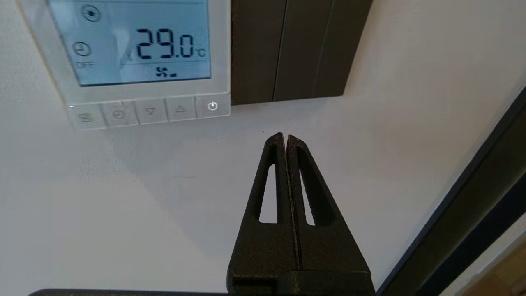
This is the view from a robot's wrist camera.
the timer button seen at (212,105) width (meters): 0.014
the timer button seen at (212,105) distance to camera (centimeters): 16.3
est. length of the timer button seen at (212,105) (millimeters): 21
